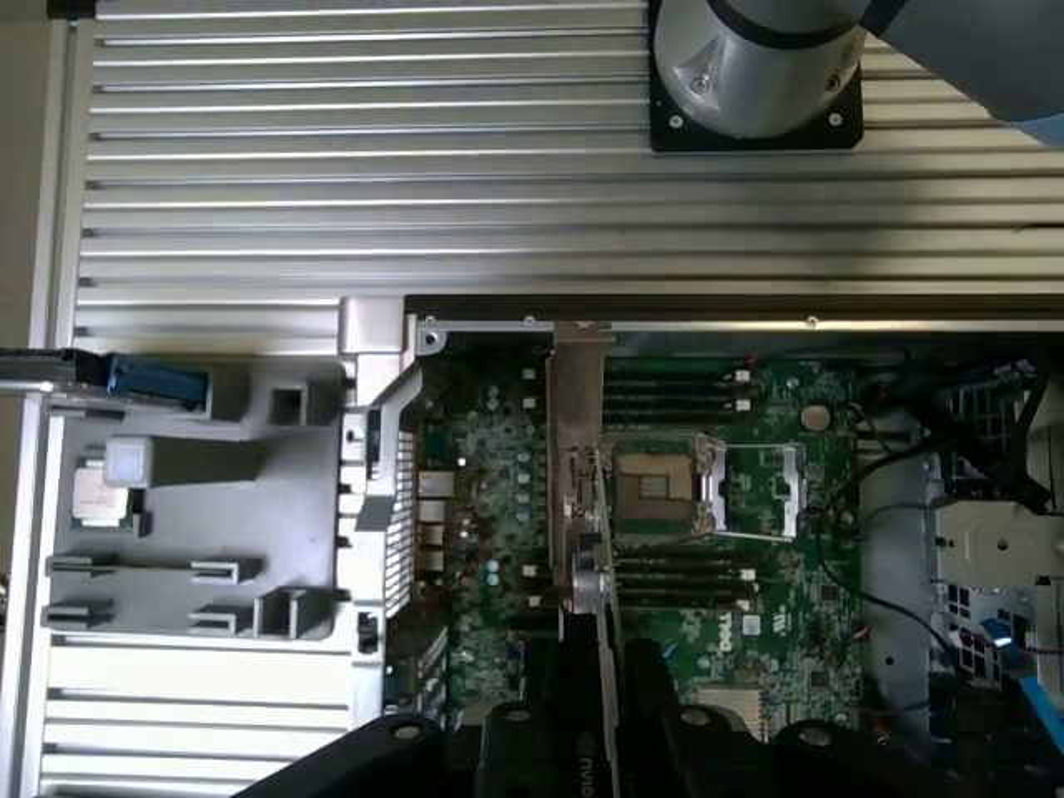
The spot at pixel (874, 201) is 0mm above the work surface.
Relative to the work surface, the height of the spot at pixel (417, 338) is 168mm.
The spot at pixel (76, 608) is 29mm above the work surface.
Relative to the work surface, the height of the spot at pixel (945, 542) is 99mm.
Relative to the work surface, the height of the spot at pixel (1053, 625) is 97mm.
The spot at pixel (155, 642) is 0mm above the work surface.
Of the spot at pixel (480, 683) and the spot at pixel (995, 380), the spot at pixel (480, 683) is lower.
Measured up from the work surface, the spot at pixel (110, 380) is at 136mm.
